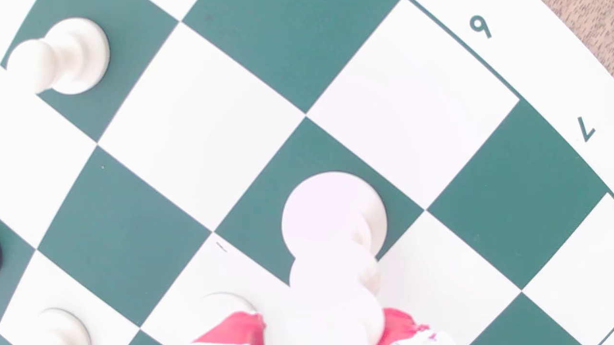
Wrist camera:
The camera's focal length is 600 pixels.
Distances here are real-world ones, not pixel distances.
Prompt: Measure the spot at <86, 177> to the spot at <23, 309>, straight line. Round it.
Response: They're about 5 centimeters apart.

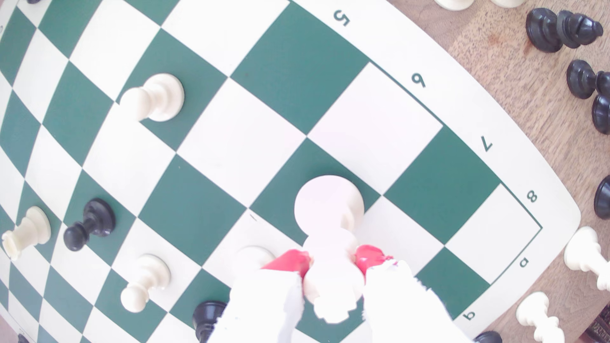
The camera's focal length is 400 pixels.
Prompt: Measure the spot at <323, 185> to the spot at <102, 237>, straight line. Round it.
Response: They're about 11 centimeters apart.

